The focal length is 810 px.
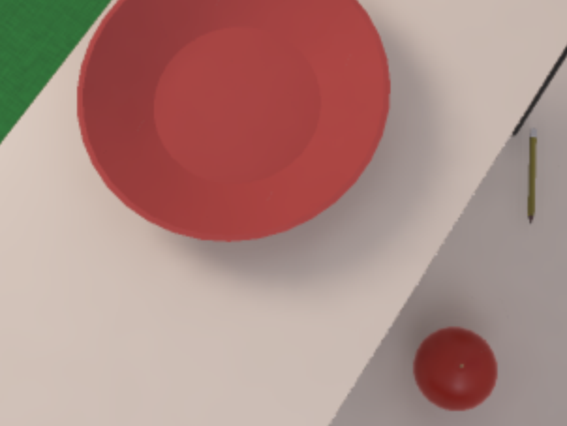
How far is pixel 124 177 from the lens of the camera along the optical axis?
0.392 metres

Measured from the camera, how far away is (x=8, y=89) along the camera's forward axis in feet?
5.817

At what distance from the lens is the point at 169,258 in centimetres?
40.1

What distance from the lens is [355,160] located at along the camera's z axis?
1.261ft

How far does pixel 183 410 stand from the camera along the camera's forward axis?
1.257ft

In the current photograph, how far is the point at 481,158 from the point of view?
404 millimetres

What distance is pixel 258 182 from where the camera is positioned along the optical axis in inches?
15.87

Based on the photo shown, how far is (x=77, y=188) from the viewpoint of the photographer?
41.3 centimetres

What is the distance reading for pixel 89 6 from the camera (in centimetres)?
181.1
